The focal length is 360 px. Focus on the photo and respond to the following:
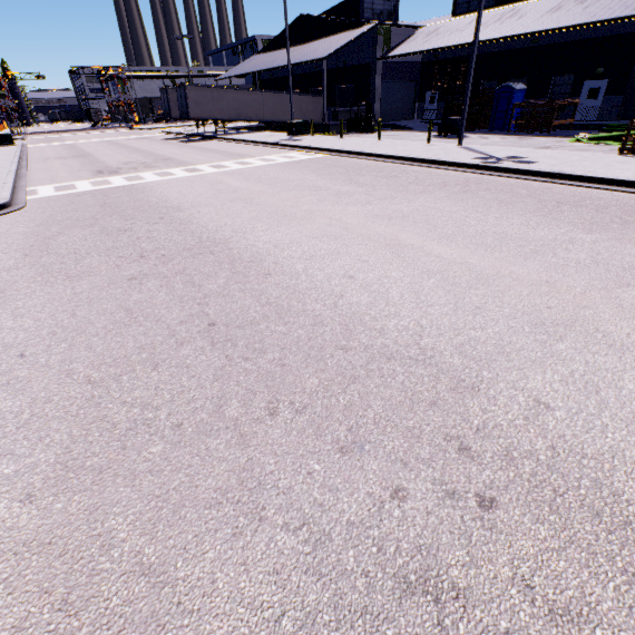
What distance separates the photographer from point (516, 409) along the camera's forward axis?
3.55 meters

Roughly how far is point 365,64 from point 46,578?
41002mm

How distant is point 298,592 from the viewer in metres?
2.28

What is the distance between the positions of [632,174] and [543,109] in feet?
64.0

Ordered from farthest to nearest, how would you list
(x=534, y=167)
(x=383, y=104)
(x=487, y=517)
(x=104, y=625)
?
(x=383, y=104) > (x=534, y=167) > (x=487, y=517) > (x=104, y=625)

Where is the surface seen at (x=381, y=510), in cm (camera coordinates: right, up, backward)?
(49, -148, -272)

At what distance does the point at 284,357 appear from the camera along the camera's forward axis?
441 cm

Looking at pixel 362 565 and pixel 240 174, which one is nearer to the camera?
pixel 362 565

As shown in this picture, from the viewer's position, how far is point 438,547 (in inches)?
97.8

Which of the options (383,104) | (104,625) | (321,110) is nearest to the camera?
(104,625)

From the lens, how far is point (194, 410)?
145 inches

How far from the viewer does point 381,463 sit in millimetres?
3069

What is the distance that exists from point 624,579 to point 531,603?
2.13 ft

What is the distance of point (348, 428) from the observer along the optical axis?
3.42 m

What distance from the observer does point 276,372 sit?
4.16 m

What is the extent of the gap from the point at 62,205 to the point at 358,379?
13284 millimetres

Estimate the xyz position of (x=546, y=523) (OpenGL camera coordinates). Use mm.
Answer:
(1660, -1493, -2605)

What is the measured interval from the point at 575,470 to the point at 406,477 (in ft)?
4.55

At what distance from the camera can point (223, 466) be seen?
3.10 meters

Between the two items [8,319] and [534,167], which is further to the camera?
[534,167]

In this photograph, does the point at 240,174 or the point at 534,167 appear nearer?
the point at 534,167

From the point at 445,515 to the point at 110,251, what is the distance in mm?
8335

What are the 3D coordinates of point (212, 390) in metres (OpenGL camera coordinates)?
(-1.17, -0.81, -3.94)
